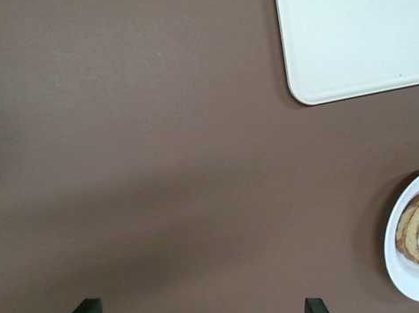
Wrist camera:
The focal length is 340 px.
<question>Not the pixel distance, the real one: how far is the spot at pixel (210, 234) from the plate seen at (418, 280)?</question>
<answer>0.353 m.</answer>
<question>Estimate the camera's range to the plate seen at (418, 280).</question>
<answer>0.515 m.</answer>
<question>Estimate the camera's range to the spot at pixel (78, 125).</question>
<answer>0.390 m.</answer>
<question>I need to know: is the spot at pixel (166, 18) over 0.21 m from the camera?</question>
<answer>Yes.</answer>
<question>What's the range from the camera to the spot at pixel (210, 234)?</question>
<answer>0.439 m.</answer>
<question>Could you estimate how far the spot at pixel (9, 87) is from the camera?</question>
<answer>0.370 m.</answer>
<question>Let me know the depth of the spot at pixel (255, 206).</question>
<answer>0.452 m.</answer>
